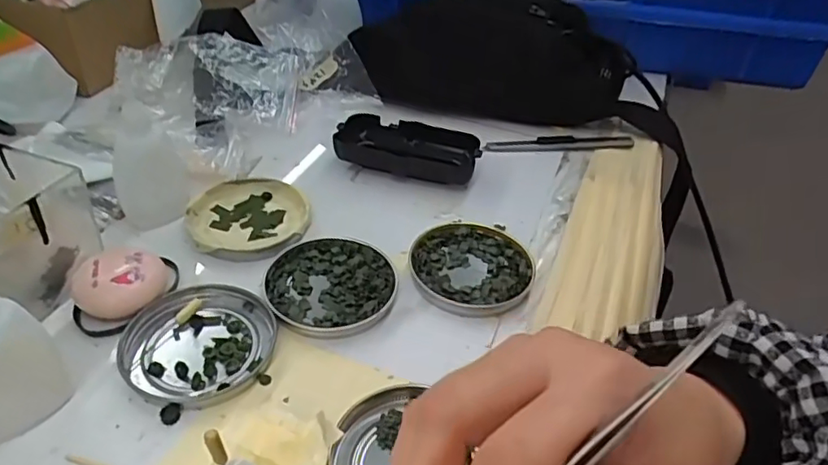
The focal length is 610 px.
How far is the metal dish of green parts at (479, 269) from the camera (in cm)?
39.0
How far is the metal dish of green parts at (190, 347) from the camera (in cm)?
32.9
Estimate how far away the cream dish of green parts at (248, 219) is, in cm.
41.4
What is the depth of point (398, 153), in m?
0.465
